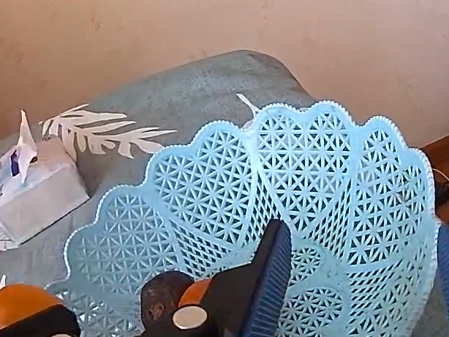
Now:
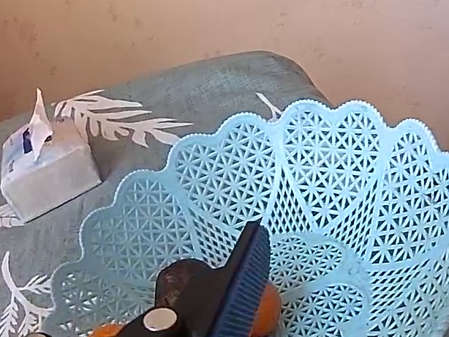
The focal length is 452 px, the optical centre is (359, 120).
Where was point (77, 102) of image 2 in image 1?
[63, 118]
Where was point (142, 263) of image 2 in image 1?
[127, 278]
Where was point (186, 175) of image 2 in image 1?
[165, 187]
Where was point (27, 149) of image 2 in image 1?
[15, 172]
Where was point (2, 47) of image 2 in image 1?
out of view
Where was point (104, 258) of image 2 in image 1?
[90, 276]
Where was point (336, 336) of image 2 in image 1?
out of view
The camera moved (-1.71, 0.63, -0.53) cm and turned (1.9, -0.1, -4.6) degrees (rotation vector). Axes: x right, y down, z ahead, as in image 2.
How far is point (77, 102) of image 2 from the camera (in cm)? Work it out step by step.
Match in image 1: (63, 118)
Lens distortion: too large to triangulate
Estimated depth ≈ 50.5 cm
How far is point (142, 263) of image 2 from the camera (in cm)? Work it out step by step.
Match in image 1: (127, 278)
Lens distortion: too large to triangulate
Estimated depth ≈ 23.6 cm
